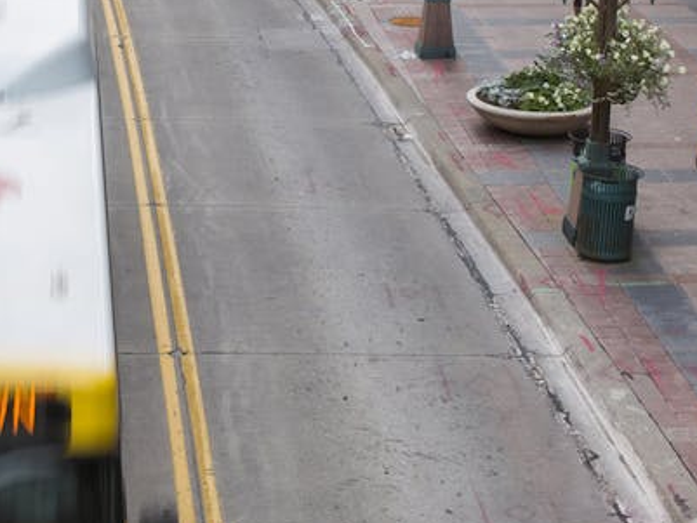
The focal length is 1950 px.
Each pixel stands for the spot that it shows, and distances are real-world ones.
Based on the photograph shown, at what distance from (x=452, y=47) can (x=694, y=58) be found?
4104mm

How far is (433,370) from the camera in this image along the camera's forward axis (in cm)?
1849

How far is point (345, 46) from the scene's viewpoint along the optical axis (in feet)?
105

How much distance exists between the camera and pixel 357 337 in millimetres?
19161

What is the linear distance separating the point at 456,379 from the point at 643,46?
17.5 ft

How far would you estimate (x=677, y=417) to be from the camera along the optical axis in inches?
692

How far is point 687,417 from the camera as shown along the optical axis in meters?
17.6

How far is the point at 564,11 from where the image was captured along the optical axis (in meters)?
35.0

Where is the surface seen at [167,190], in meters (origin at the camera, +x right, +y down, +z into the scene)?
(-2.19, -0.86, 23.48)

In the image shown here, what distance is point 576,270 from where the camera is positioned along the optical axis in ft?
70.1

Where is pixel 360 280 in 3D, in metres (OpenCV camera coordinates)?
(0.11, 0.20, 20.81)

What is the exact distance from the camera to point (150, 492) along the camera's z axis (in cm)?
1555

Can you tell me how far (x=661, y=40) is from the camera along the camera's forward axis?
22380 millimetres

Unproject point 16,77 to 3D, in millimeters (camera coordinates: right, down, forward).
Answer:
(-2609, -1453, 15141)

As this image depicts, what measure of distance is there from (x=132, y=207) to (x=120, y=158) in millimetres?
2119
